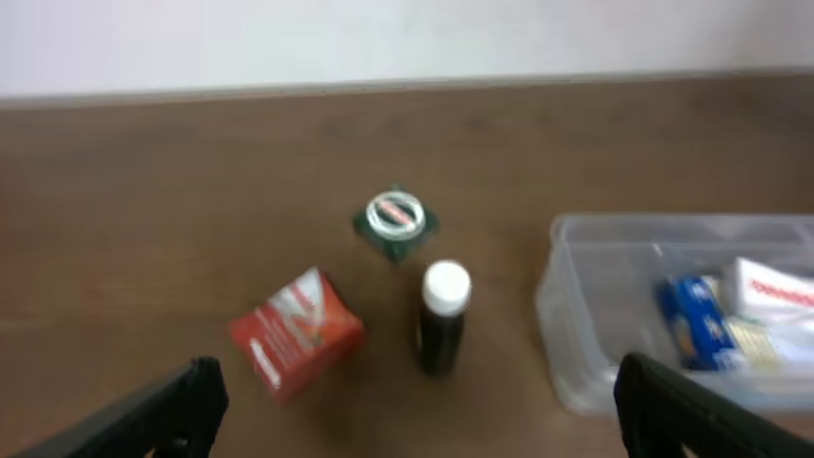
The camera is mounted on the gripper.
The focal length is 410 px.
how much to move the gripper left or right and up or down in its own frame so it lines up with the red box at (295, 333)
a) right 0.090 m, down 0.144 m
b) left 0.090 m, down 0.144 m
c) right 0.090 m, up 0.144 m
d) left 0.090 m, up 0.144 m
b
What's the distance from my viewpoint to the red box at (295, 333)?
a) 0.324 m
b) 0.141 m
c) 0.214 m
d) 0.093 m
a
